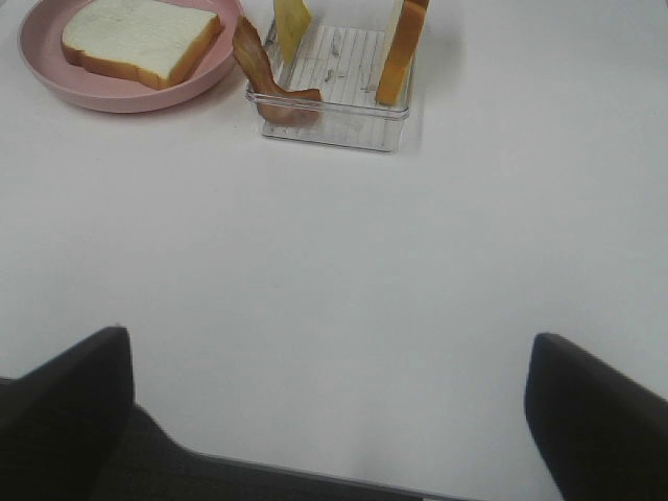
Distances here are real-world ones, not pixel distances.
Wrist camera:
what is distance between the spot at [46, 224] and the spot at [524, 450] Answer: Somewhere around 36.5 cm.
I need to know if the spot at [524, 450] is closer than 70 cm to the camera. Answer: Yes
Am I right that the spot at [231, 427] is closer to the camera than the spot at [622, 208], or not? Answer: Yes
Estimate how far from the lens the spot at [46, 224] is. Answer: 39.6 cm.
What's the camera's distance to the spot at [434, 227]? Answer: The depth is 40.3 cm.
If I'm looking through this camera, how far away is the spot at [563, 456]? Answer: 10.7 cm from the camera.
